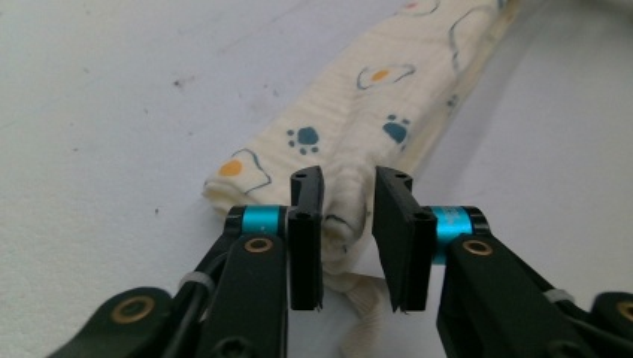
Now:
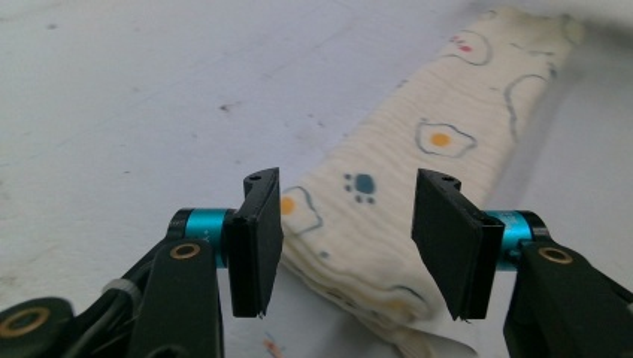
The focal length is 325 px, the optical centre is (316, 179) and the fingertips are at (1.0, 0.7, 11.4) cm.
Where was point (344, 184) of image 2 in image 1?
[287, 140]
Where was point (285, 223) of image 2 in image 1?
[233, 183]
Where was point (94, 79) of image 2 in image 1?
[43, 62]
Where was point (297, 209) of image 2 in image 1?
[245, 170]
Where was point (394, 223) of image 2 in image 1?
[338, 164]
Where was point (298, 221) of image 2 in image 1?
[246, 181]
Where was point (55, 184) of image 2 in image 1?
[1, 164]
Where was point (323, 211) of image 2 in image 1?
[271, 169]
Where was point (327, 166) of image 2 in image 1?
[271, 126]
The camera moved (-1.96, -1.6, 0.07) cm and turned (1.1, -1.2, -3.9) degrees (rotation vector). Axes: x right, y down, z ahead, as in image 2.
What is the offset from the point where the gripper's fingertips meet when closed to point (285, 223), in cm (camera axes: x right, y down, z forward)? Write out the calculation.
In image 1: (233, 183)
Lens distortion: small
Corrected for the turn = (233, 183) rotated by (-1.1, 1.2, 3.9) degrees = (240, 184)
Shift in x = 240 − 285 = -45 px
Pixels from centre = 240 − 316 = -76 px
Depth = (focal length × move right − pixels from centre × move ahead) / shift = (325 × (-1.96) − (-76) × 0.07) / (-45) = (-637 − (-5.32)) / (-45) = -631.68 / (-45) = 14.0 cm
Right of the camera = (x − centre x) × depth / focal length = (285 − 316) × 14.0 / 325 = -1.3 cm
Down from the camera = (y − centre y) × depth / focal length = (223 − 179) × 14.0 / 325 = 1.9 cm
Offset = (right, down, depth) − fingertips = (-1.3, 1.9, 14.0) − (1.0, 0.7, 11.4) = (-2.3, 1.2, 2.6) cm
If I closed now, would that point be between the fingertips? no
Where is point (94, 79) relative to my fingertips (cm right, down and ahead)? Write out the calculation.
In image 1: (43, 62)
Lens distortion: small
Corrected for the turn = (43, 62) rotated by (-1.1, 1.2, 3.9) degrees = (64, 53)
Shift in x = 64 − 94 = -30 px
Pixels from centre = 64 − 316 = -252 px
Depth = (focal length × move right − pixels from centre × move ahead) / shift = (325 × (-1.96) − (-252) × 0.07) / (-30) = (-637 − (-17.64)) / (-30) = -619.36 / (-30) = 20.6 cm
Right of the camera = (x − centre x) × depth / focal length = (94 − 316) × 20.6 / 325 = -14.1 cm
Down from the camera = (y − centre y) × depth / focal length = (79 − 179) × 20.6 / 325 = -6.3 cm
Offset = (right, down, depth) − fingertips = (-14.1, -6.3, 20.6) − (1.0, 0.7, 11.4) = (-15.1, -7.0, 9.2) cm
If I closed now, would that point be between the fingertips? no
